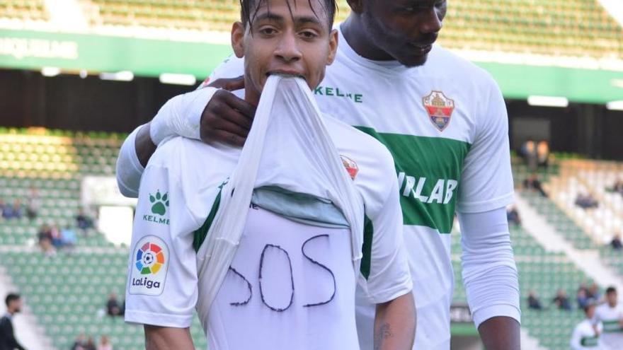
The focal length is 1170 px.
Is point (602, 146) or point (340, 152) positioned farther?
point (602, 146)

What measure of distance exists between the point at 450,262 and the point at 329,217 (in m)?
0.92

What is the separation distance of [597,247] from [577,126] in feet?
12.8

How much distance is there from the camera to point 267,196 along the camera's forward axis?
6.28 ft

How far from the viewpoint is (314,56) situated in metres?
1.95

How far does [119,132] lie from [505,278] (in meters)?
17.8

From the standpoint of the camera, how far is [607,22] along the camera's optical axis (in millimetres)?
21344

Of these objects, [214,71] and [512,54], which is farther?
[512,54]

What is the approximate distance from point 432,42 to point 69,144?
1691 centimetres

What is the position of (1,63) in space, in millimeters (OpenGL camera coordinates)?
(-4582, 1644, -17250)

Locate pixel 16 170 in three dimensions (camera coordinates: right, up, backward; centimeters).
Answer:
(-457, 8, -1806)

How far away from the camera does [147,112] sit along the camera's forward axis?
68.3 ft

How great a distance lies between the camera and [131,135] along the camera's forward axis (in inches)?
90.4

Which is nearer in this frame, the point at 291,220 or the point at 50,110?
the point at 291,220

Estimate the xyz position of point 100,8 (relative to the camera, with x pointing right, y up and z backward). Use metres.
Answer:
(-3.31, 2.61, -18.31)

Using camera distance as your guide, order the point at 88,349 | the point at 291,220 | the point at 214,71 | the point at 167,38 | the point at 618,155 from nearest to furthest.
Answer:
the point at 291,220
the point at 214,71
the point at 88,349
the point at 167,38
the point at 618,155

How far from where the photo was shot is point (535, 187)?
2080 centimetres

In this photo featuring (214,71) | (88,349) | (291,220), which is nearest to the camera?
(291,220)

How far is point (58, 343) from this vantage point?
1534cm

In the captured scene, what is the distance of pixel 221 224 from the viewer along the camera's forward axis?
74.5 inches

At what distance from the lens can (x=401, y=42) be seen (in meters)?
2.58

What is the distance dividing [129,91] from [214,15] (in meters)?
2.82

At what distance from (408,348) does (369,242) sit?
0.65ft
